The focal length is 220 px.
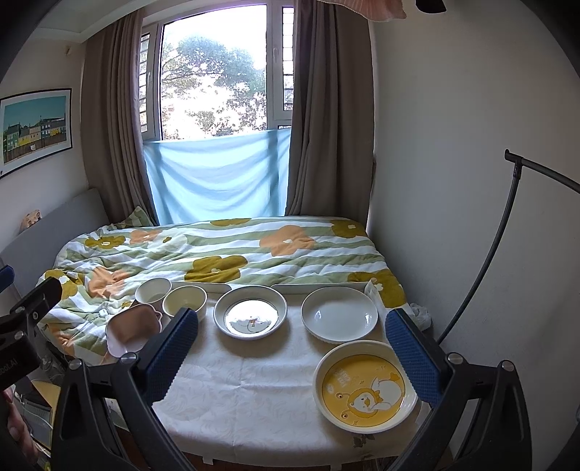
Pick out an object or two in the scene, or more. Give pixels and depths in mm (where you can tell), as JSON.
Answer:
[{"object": "black curved stand", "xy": [492, 253]}, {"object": "yellow cartoon plate", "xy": [365, 390], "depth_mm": 319}, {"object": "pink bowl", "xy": [132, 332], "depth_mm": 417}]

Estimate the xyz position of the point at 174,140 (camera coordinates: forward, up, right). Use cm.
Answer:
(134.9, 78.9, -86.0)

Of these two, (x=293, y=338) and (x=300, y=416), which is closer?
(x=300, y=416)

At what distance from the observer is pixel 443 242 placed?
703 millimetres

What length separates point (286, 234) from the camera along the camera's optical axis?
3.973 feet

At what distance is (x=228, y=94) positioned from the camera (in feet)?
4.168

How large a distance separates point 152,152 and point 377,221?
169.1 centimetres

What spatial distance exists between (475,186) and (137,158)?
1941 mm

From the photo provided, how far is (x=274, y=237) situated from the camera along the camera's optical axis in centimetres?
119.4

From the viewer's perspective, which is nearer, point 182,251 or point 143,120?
point 182,251

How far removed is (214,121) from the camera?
1.353 m

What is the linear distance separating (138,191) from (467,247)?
200.4 centimetres

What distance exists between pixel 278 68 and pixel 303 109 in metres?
0.435

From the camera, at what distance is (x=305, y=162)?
4.371ft

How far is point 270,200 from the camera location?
1640 millimetres

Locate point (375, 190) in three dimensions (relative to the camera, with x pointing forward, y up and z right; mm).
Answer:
(1311, 364, 534)

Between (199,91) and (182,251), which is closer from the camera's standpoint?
(182,251)

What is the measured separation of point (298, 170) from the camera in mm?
1376
